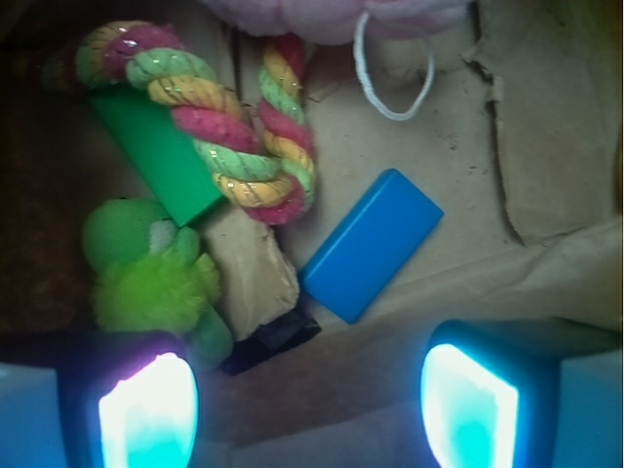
Operator: For a 80 millimetres opening, is the blue block @ 395,216 narrow enough?
Robot: Yes.
Operator: length the blue block @ 395,216 please
Robot: Approximately 63 millimetres.
Operator: Which one's further back, the blue block @ 395,216 or the pink plush bunny @ 324,21?
Robot: The blue block lies farther out.
